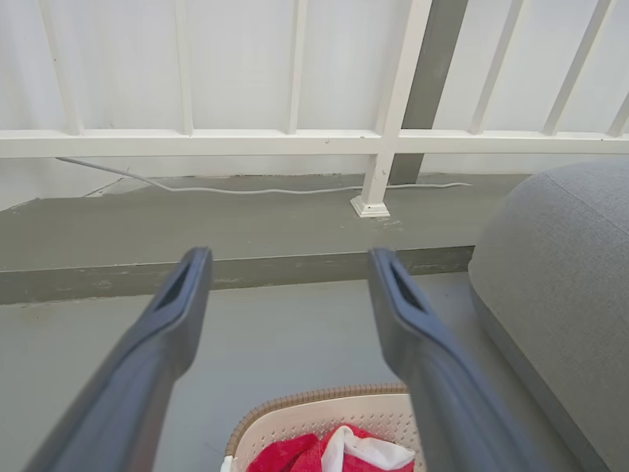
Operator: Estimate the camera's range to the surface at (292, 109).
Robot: Estimated at 27.9 inches.
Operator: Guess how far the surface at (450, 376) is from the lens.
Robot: 2.8 inches, roughly.
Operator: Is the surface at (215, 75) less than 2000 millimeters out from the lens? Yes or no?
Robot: yes
